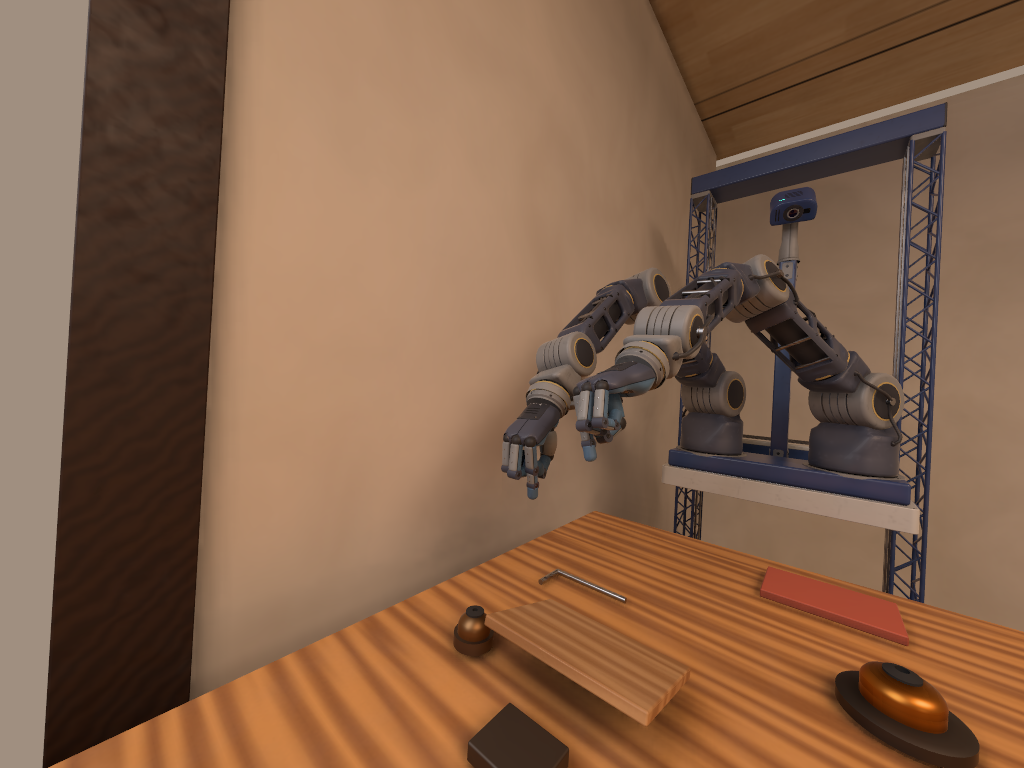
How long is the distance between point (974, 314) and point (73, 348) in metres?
2.851

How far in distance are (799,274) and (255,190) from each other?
256.9 centimetres

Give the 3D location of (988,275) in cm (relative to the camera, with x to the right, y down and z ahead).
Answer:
(213.5, -48.6, 166.7)

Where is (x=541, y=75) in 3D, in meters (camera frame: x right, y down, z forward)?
(0.072, -0.751, 0.906)

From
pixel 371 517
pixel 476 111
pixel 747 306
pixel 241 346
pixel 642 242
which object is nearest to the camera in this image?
pixel 241 346

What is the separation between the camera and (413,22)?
631 millimetres

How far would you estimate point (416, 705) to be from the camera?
330 millimetres

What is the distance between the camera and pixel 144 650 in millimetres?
376

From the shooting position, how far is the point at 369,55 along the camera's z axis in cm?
57.4

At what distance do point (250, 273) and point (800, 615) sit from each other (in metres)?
0.846

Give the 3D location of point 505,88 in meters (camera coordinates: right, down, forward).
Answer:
(-0.014, -0.644, 0.810)

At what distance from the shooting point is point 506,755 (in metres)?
0.271

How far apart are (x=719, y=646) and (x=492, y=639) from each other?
263mm

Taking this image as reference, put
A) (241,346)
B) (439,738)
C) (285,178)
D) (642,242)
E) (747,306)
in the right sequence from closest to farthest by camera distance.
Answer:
1. (439,738)
2. (241,346)
3. (285,178)
4. (747,306)
5. (642,242)

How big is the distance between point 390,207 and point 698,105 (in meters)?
2.035

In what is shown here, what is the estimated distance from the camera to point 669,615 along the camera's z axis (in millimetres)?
484

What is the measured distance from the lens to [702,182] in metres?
1.244

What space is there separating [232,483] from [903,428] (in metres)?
2.637

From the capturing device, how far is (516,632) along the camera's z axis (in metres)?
0.341

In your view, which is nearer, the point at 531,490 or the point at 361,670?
the point at 361,670

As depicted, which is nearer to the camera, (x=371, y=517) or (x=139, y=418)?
(x=139, y=418)

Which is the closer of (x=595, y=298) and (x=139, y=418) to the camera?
(x=139, y=418)

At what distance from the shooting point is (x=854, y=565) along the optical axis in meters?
1.911
